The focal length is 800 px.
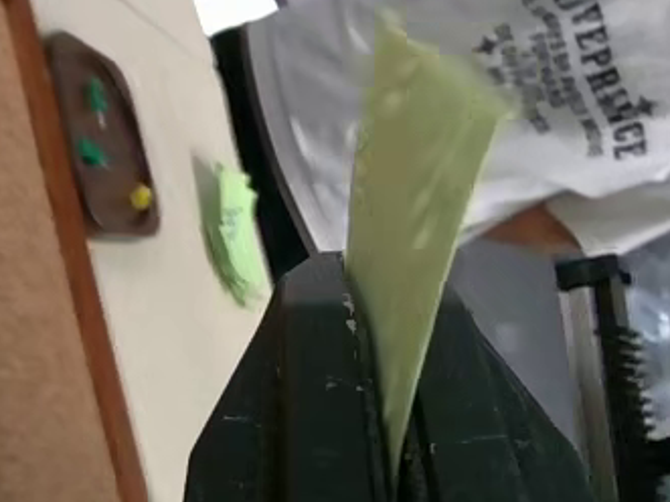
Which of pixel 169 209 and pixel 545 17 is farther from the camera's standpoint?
pixel 545 17

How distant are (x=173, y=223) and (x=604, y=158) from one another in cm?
65.2

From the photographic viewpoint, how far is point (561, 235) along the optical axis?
3.326 feet

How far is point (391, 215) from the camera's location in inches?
2.98

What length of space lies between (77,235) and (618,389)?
0.180 meters

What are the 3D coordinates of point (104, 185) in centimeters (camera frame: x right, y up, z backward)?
(-9.2, 2.6, -31.2)

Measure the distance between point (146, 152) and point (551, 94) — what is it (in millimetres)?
629

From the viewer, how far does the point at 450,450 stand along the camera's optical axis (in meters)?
0.063

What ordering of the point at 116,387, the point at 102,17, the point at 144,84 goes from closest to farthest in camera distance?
the point at 116,387, the point at 102,17, the point at 144,84

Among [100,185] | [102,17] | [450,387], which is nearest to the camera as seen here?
[450,387]

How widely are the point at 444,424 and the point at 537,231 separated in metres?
1.000

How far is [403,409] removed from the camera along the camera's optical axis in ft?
0.216

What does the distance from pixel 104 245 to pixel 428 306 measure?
27.0cm

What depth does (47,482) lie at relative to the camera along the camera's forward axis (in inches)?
8.79

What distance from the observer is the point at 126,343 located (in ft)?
1.039

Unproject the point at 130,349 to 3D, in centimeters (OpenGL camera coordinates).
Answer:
(-8.3, -3.9, -32.0)

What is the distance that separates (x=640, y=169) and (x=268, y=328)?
3.104 ft

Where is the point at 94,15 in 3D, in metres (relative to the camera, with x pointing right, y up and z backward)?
(-0.116, 0.114, -0.375)

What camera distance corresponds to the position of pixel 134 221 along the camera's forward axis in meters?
0.337

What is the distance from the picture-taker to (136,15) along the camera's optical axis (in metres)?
0.444

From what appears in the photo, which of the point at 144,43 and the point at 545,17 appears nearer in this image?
the point at 144,43

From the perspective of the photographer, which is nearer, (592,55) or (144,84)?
(144,84)

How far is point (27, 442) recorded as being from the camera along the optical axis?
0.217m
